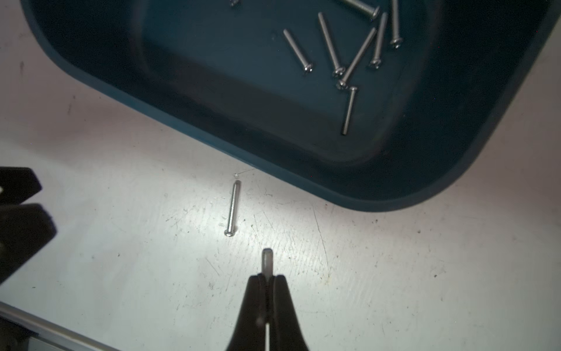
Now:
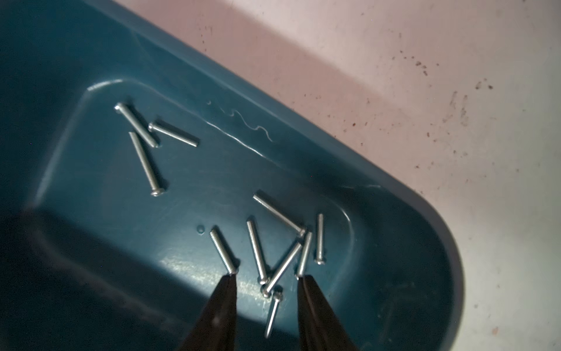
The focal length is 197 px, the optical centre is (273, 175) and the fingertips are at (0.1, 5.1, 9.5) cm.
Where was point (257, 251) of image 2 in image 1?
[329, 42]
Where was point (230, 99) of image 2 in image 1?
out of view
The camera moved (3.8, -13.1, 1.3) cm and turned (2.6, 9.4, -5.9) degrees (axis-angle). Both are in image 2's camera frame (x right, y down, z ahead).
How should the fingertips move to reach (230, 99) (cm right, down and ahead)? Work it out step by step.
In image 1: out of view, so can't triangulate
Estimated depth ~ 8.8 cm
Right of the camera ~ -1.9 cm
Down from the camera ~ -3.2 cm
From the fingertips = (right, down, depth) - fingertips = (-1.9, -3.2, 8.8) - (0.1, 5.1, 9.5) = (-2.0, -8.3, -0.7) cm
Between the fingers? no
